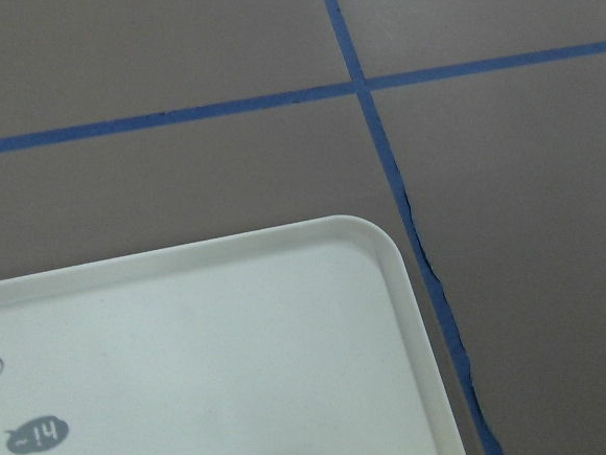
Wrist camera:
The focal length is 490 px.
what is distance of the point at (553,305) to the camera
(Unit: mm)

293 mm

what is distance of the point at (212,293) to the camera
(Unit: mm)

274 mm

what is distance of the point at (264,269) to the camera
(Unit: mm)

282 mm

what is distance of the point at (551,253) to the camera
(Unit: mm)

305 mm

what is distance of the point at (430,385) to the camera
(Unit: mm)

265 mm

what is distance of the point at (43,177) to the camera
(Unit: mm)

287 mm

